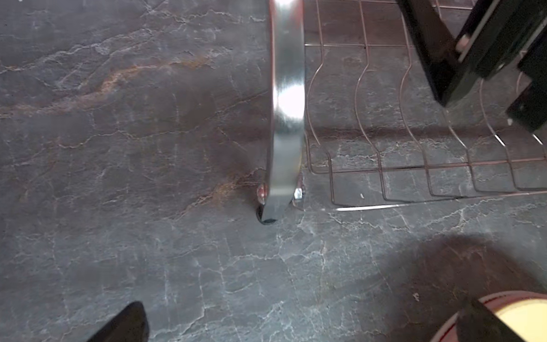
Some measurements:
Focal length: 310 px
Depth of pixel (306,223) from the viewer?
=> Roughly 23.8 cm.
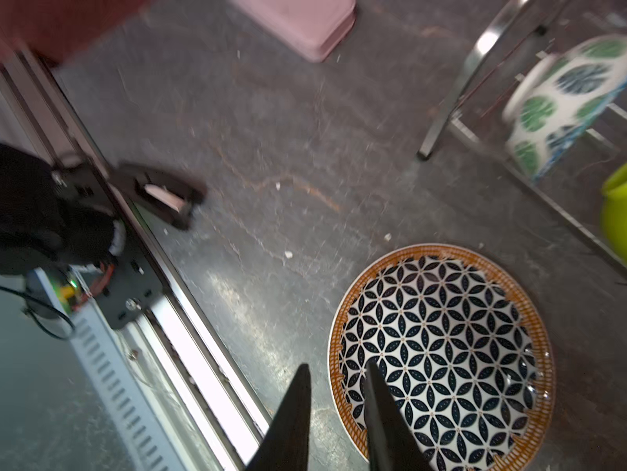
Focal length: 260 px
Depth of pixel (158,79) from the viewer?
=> Roughly 36.2 cm.
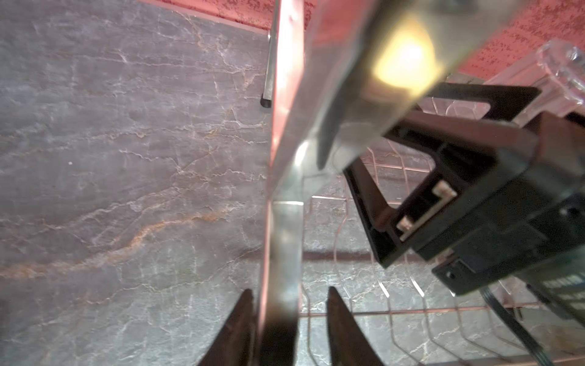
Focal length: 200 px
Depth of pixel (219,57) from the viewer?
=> Roughly 26.6 cm.
